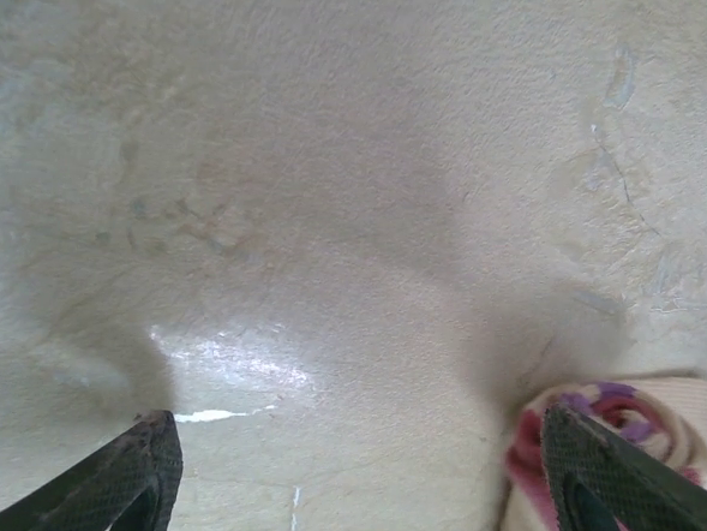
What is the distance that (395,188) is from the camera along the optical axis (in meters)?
0.105

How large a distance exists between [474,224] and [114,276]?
8.2 cm

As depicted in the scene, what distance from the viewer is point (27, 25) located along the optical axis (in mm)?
72

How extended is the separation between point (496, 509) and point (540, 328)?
7.4 cm

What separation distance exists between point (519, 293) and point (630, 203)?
0.142 feet

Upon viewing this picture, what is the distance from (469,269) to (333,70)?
0.060m

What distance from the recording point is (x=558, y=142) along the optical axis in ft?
0.388

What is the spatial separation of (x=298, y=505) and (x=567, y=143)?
120 millimetres

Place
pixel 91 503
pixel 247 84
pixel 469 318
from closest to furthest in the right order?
pixel 91 503 < pixel 247 84 < pixel 469 318

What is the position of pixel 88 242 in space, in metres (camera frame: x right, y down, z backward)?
(-0.049, -0.004, -0.085)

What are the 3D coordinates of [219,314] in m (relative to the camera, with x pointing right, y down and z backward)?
(-0.029, 0.010, -0.100)

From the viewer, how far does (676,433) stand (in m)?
0.137

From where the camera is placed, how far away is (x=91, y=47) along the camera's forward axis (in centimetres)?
7.5

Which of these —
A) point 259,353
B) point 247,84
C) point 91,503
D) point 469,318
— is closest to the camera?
point 91,503

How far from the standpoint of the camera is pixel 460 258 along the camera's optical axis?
0.392 ft

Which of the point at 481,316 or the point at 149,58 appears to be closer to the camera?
the point at 149,58

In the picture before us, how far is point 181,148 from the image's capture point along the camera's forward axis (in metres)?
0.086

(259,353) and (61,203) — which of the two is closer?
(61,203)

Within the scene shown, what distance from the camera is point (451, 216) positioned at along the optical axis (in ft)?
0.374

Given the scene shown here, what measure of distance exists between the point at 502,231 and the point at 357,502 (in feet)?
0.292

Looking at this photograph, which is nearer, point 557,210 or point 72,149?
point 72,149

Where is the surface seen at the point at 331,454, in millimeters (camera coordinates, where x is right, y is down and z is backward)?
(-6, 51, -127)

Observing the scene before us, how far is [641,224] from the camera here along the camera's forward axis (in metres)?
0.141
